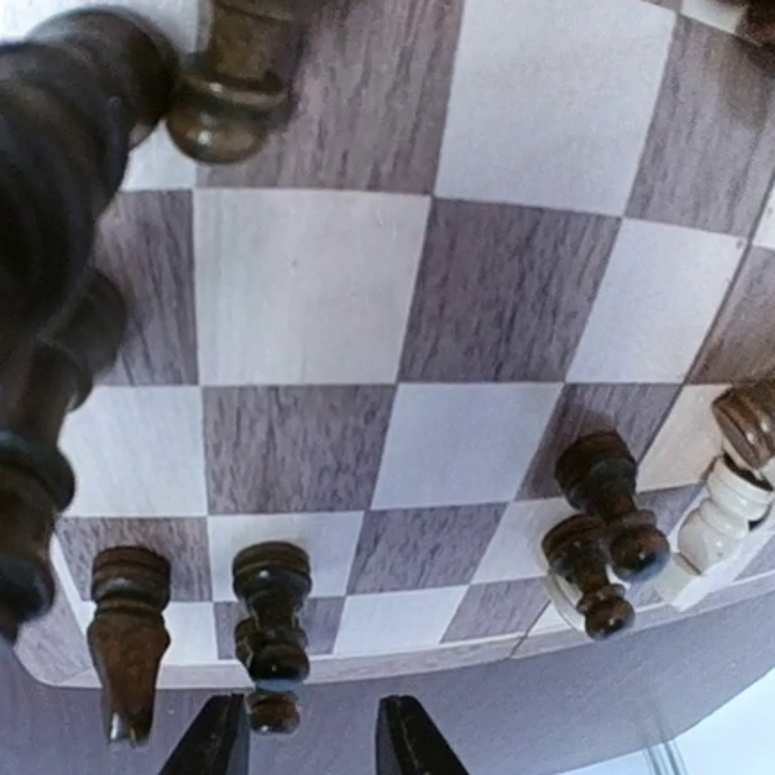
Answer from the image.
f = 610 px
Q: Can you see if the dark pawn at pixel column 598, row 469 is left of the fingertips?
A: no
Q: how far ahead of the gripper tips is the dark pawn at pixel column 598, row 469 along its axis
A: 2.6 centimetres from the fingertips.
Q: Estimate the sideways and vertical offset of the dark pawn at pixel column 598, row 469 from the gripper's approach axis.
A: Move 5.2 centimetres right and 3.5 centimetres up.
